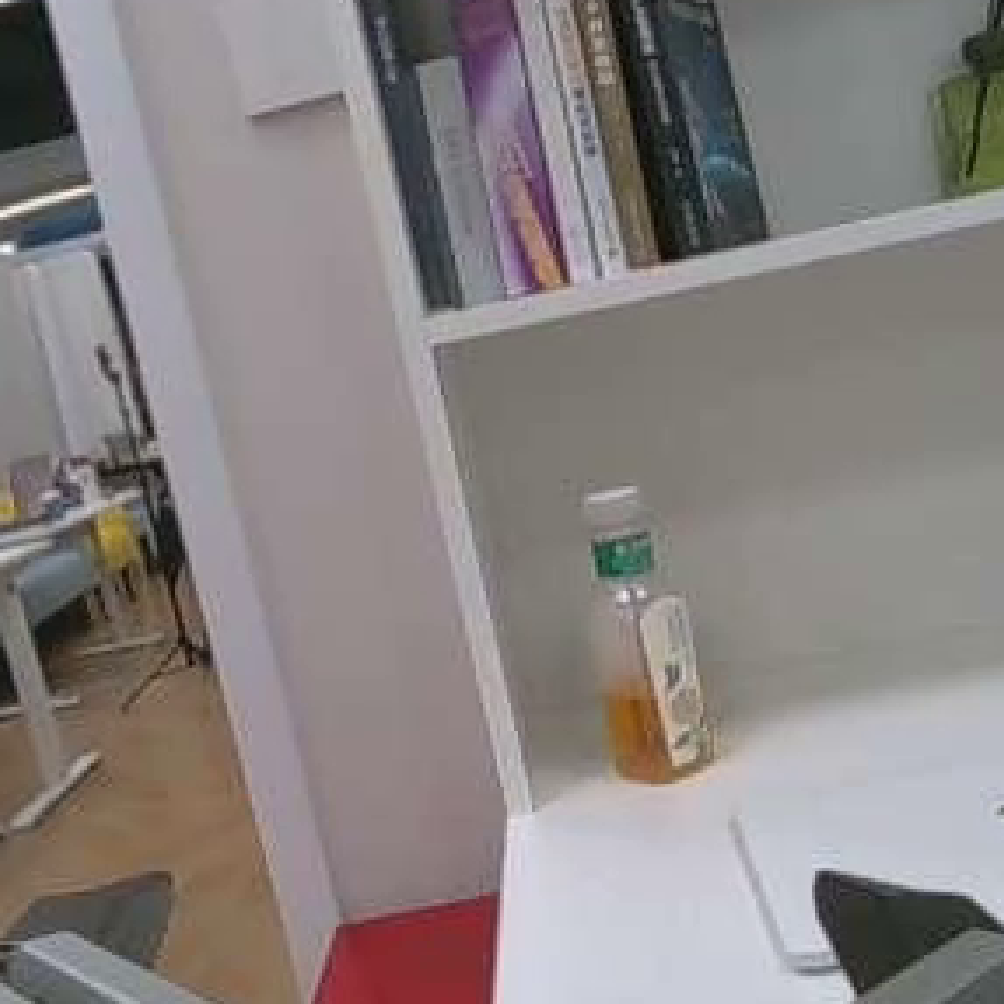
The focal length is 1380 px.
The width across the bottle at pixel x=641, y=624 works out to 0.07 m.
Based on the photo, the length of the bottle at pixel x=641, y=624 is estimated at 0.20 m.
Looking through the camera, the green label at pixel x=617, y=561 is about 0.90 m away.
Going straight from the green label at pixel x=617, y=561 to the bottle at pixel x=641, y=624 covers 0.04 m.
